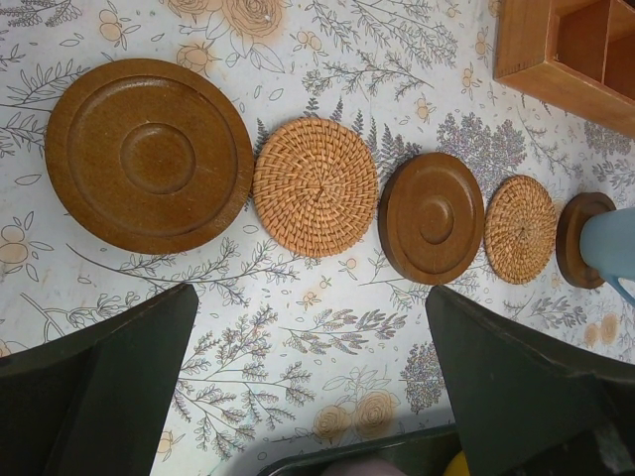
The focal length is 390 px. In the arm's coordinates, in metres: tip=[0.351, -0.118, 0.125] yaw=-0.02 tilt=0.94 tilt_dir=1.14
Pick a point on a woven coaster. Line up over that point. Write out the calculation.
Woven coaster: at (316, 174)
Going straight down, the gripper lands at: (227, 264)
Gap right in the image ≈ 0.060 m
Gap up in the image ≈ 0.061 m
Image right, in the arm's axes = (cos(yaw), sin(yaw)) = (cos(-0.02), sin(-0.02)) = (1.000, -0.020)
Image up, in the arm's axes = (-sin(yaw), cos(yaw)) = (0.020, 1.000)
Move = gap right × image right + gap up × image up = 0.060 × (1.000, -0.020) + 0.061 × (0.020, 1.000) = (0.061, 0.060) m
Target = tip + move = (0.351, -0.118) + (0.061, 0.060) = (0.412, -0.058) m
Length of the move = √(0.061² + 0.060²) = 0.086 m
Already lined up (within 0.02 m)? 0.086 ≥ 0.02, so no
